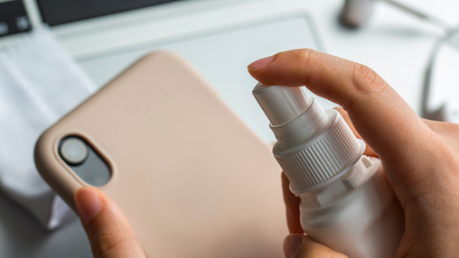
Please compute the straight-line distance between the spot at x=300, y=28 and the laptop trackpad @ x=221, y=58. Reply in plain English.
The actual distance between the spot at x=300, y=28 and the laptop trackpad @ x=221, y=58 is close to 3.9 cm.

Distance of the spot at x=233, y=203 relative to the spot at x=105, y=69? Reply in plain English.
The actual distance between the spot at x=105, y=69 and the spot at x=233, y=203 is close to 9.9 cm.

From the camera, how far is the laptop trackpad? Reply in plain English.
The distance from the camera to the laptop trackpad is 31.3 cm.

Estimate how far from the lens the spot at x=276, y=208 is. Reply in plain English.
The spot at x=276, y=208 is at a depth of 25.9 cm.

